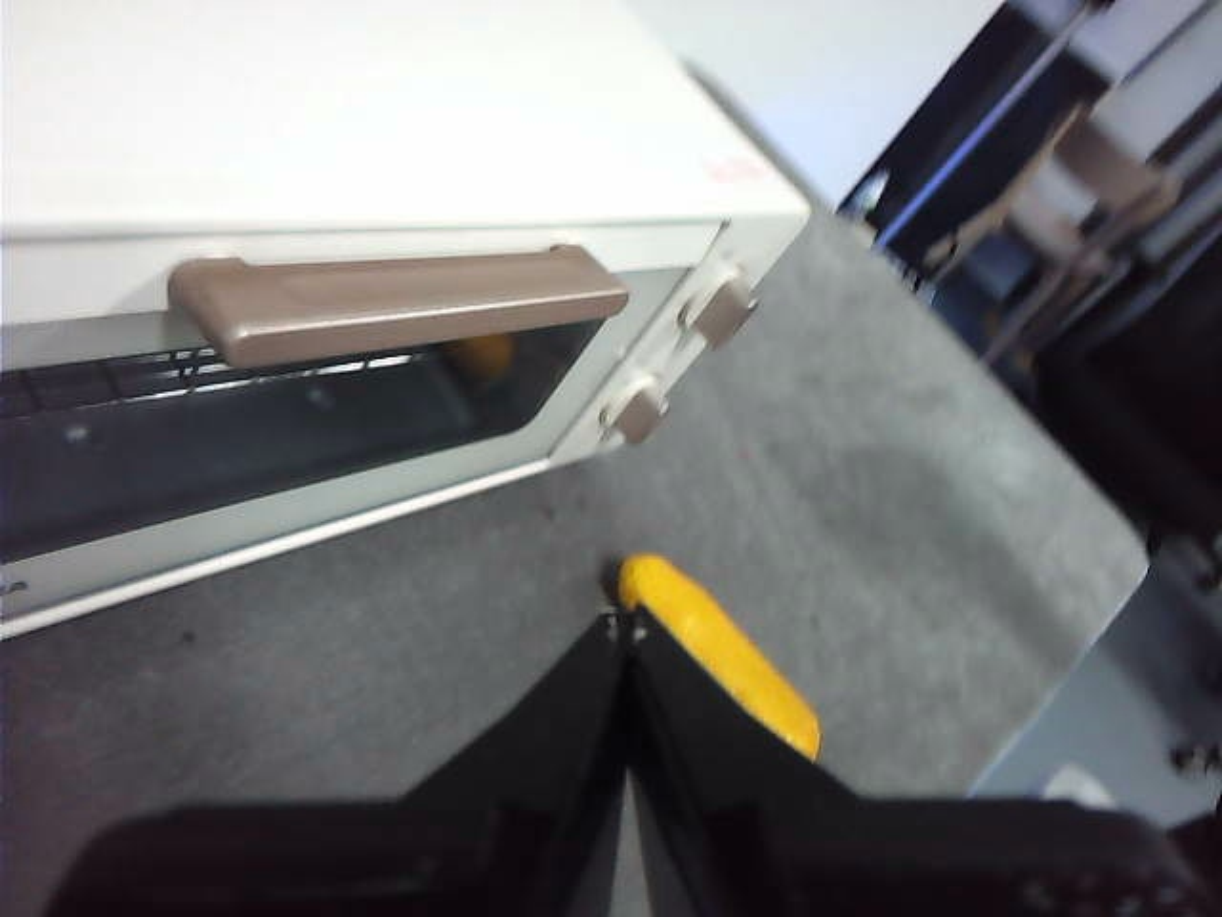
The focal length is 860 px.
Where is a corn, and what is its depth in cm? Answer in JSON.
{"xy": [716, 652], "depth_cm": 43.5}
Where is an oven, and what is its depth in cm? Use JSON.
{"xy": [346, 115], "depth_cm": 25.0}
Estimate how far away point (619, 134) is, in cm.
33.2
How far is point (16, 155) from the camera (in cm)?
17.9
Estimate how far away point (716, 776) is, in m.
0.082
